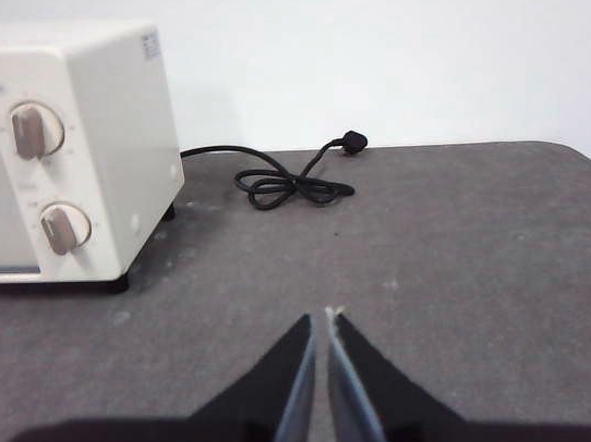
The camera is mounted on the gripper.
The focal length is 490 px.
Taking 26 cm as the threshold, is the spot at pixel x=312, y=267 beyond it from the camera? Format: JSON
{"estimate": true}
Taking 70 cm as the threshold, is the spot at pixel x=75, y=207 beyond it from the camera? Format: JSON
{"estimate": false}
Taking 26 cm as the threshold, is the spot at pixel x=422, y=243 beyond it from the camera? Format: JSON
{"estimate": true}
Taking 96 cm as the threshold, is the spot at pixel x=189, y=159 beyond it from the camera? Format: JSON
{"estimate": false}
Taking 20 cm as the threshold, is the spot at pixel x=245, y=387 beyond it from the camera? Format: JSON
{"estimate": false}
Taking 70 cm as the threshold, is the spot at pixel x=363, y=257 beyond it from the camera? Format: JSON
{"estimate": false}
